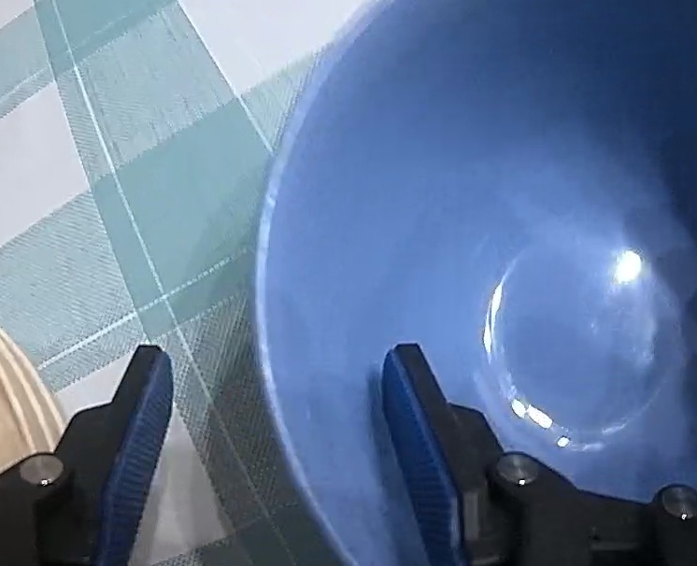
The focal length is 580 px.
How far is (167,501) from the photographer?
18.5cm

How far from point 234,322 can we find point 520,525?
14.3 cm

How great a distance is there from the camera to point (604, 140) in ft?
0.527

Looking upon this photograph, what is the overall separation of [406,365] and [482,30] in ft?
0.283

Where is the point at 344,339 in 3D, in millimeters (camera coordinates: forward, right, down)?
(125, -1, 12)

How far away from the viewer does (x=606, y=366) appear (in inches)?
6.49

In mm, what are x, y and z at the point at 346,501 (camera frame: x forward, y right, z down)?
(97, 0, 39)

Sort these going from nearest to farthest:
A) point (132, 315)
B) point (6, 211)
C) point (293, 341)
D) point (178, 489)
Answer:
point (293, 341) < point (178, 489) < point (132, 315) < point (6, 211)

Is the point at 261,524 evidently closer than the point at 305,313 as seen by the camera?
No

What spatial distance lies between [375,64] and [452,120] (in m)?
0.032

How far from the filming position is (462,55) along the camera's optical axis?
13.7 centimetres

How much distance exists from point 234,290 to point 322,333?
0.300 ft

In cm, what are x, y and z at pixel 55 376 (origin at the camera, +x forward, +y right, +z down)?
(20.3, -11.3, 4.0)

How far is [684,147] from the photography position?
15.5cm

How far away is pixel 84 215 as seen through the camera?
0.725 feet

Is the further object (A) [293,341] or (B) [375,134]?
(B) [375,134]

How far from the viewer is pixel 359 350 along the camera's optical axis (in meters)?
0.129

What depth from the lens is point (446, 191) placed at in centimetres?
15.1

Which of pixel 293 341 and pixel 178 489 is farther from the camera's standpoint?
pixel 178 489

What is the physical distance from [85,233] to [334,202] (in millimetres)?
142

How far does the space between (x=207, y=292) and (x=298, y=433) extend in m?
0.117

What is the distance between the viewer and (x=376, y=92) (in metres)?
0.125

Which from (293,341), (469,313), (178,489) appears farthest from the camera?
(178,489)
